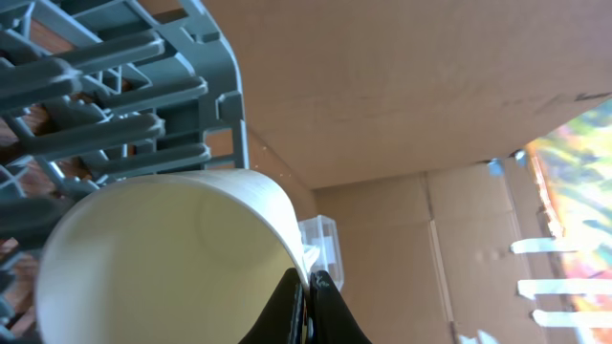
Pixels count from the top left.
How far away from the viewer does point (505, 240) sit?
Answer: 1.175 metres
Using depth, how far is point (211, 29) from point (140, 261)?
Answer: 0.200 metres
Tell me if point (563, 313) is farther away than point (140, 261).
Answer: Yes
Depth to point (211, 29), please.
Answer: 0.255 metres
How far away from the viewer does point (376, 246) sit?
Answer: 1.271 metres
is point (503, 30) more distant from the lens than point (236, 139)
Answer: Yes
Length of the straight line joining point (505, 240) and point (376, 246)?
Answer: 0.485 metres
